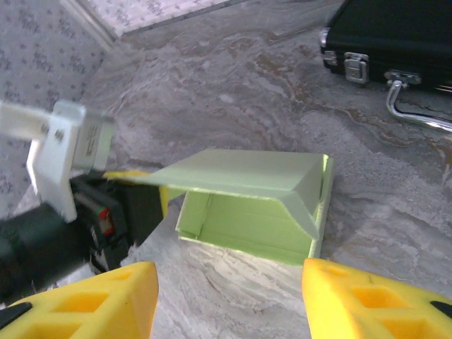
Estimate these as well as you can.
the handle at <441, 123> side relative to gripper (left/right) - right
the handle at <441, 123> depth along approach from the fingertips - 19 centimeters
